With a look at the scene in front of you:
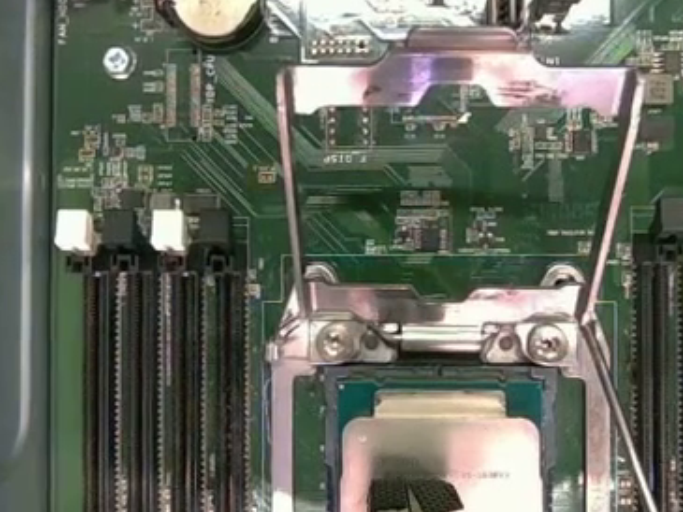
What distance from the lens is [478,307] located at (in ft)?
0.534

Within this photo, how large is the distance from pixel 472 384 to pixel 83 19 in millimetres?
123

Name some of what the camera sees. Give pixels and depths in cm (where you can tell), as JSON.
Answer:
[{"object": "cpu cover", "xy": [461, 83]}, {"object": "socket", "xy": [633, 466], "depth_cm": 16.4}]

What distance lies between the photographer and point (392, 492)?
155 mm

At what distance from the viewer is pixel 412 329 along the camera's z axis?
0.164 meters

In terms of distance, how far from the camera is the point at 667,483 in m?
0.163

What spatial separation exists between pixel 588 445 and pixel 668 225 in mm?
53

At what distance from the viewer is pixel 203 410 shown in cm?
17.2

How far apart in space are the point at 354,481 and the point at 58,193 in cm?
9.5

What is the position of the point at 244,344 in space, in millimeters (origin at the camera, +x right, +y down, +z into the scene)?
(-22, 20, 171)

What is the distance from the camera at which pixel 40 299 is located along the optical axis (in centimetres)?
17.2

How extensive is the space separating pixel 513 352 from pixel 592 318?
0.019 meters

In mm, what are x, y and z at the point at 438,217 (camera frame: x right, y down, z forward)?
(22, -9, 169)

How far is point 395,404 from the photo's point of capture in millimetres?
163

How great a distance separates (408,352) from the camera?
164 millimetres
